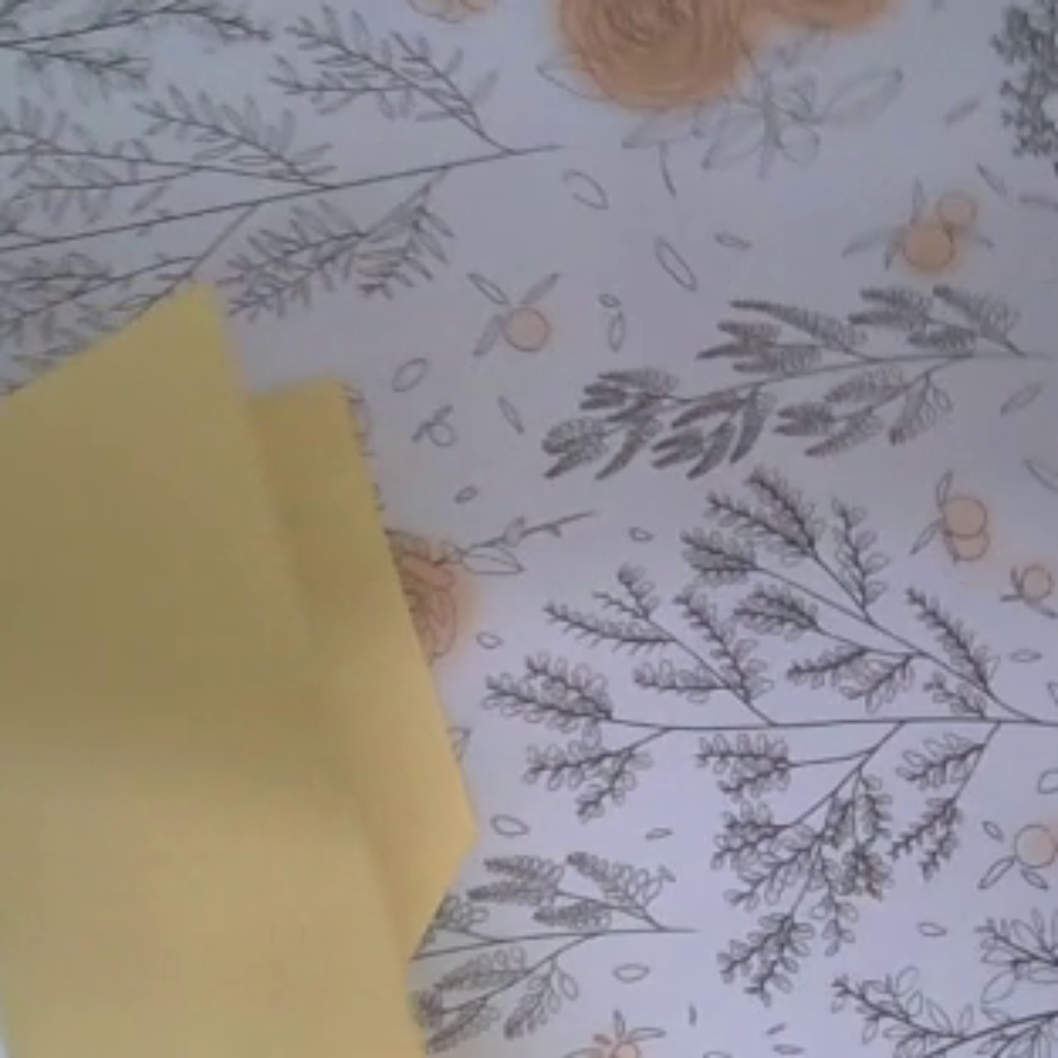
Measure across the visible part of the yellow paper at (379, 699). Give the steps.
Physical size ≈ 10.7 cm
Endpoints: (293, 390), (437, 904)
Size in the image = √((437 - 293)² + (904 - 390)²) = 534 px
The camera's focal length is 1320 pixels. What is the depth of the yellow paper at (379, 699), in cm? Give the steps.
Depth = focal length · physical size / size in the image = 1320 · 10.7 / 534 = 26.4 cm
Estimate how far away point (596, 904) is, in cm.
25.8
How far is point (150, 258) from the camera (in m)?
0.27
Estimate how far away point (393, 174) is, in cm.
27.4
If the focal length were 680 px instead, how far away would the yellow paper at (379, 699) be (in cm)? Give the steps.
Depth = focal length · physical size / size in the image = 680 · 10.7 / 534 = 13.6 cm
